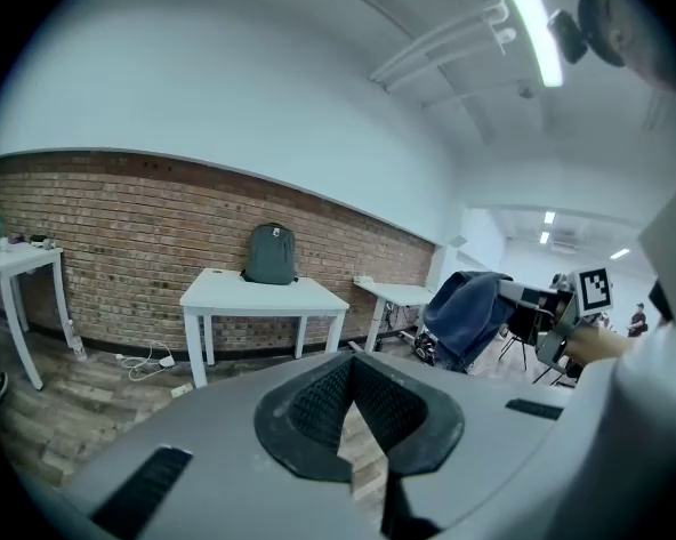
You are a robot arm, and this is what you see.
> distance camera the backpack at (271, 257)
As far as I can tell, the backpack at (271, 257) is 1.01 metres from the camera.
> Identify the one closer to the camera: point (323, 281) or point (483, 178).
In this photo, of point (323, 281) and point (483, 178), the one closer to the camera is point (323, 281).
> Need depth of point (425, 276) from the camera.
Point (425, 276) lies at roughly 2.37 metres from the camera.
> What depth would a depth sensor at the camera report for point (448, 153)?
The distance between the camera and point (448, 153) comes out to 1.91 metres.
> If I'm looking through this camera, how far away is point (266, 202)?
Seen from the camera, point (266, 202) lies at a depth of 1.15 metres.
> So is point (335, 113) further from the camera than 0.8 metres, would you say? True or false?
true
